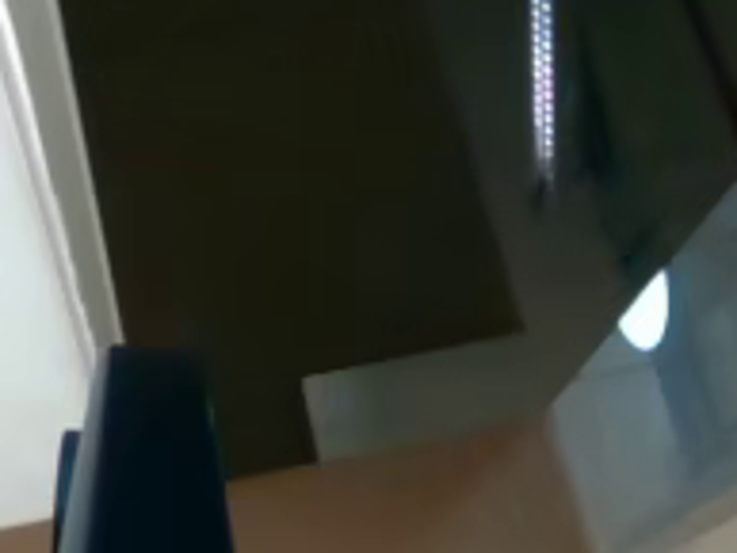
hey which is further back, point (475, 93) or point (475, 204)
Point (475, 204) is farther.
Taking 50 cm as the threshold, is point (513, 104) beyond it from the camera? (yes/no)
Yes
Which one is more distant from the lens: point (402, 81) or point (17, 238)?
Point (402, 81) is deeper.
In this picture, how far from the camera is point (17, 280)?
Around 66 cm.
